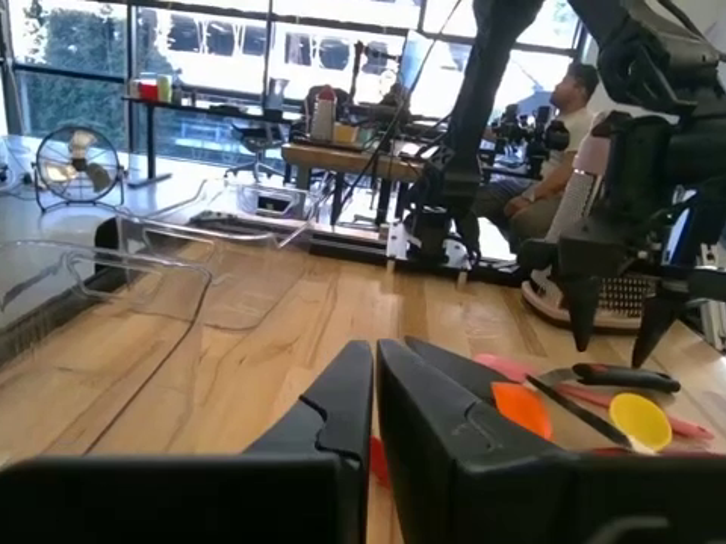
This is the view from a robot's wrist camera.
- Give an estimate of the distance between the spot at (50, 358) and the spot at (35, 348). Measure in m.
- 0.025 m
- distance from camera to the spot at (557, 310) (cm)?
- 63.2 cm
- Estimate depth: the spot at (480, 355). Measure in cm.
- 52.7 cm
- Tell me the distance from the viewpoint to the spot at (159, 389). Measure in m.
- 0.389 m
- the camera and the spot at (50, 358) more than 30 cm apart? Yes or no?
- yes
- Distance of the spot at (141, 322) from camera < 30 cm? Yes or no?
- no
